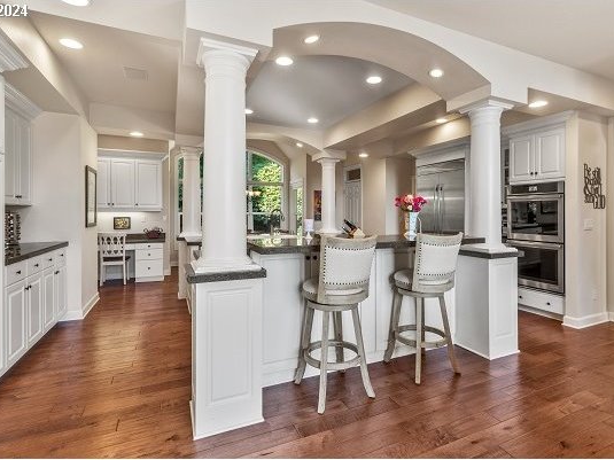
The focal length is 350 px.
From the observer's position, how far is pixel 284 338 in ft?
8.60

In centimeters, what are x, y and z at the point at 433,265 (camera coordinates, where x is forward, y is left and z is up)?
(259, -94, -26)

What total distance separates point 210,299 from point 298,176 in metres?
7.57

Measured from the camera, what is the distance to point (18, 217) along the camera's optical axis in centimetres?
390

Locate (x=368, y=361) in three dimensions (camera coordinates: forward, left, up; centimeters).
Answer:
(288, -51, -108)

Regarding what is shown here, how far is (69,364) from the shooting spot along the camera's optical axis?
2.99 metres

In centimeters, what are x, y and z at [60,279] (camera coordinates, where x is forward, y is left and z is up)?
(393, 267, -53)

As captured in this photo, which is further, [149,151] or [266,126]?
[149,151]

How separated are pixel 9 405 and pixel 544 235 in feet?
17.1

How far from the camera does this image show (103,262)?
21.4 ft

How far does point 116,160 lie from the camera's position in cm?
698

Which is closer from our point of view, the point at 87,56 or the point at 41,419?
the point at 41,419

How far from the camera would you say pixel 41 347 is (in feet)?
11.1

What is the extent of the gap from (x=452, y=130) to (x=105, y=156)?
6.24 m

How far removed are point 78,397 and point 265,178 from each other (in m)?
8.26

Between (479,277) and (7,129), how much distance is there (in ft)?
14.9

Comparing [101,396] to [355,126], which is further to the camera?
[355,126]

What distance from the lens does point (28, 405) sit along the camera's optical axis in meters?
2.35

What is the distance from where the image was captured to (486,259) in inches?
119

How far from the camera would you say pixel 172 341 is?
351 centimetres

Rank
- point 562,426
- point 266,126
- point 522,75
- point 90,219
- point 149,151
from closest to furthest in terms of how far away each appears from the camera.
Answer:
point 562,426 → point 522,75 → point 90,219 → point 266,126 → point 149,151

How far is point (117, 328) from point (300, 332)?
2364 millimetres

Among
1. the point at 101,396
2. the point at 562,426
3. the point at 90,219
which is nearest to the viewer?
the point at 562,426
